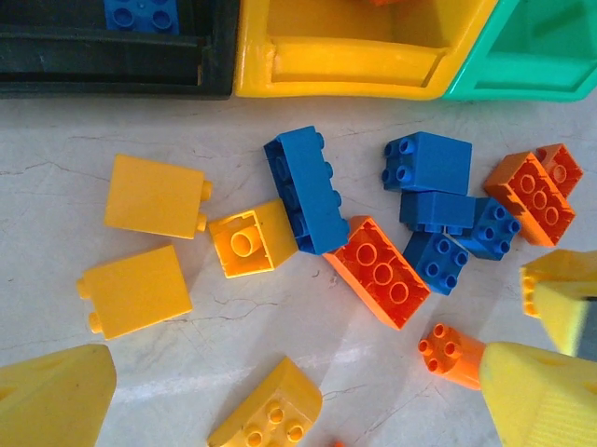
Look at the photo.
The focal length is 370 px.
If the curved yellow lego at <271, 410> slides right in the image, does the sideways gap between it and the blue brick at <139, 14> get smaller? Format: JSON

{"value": "no"}

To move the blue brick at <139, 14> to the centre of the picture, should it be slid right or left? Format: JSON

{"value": "right"}

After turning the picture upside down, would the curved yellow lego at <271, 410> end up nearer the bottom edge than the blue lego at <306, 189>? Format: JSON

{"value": "no"}

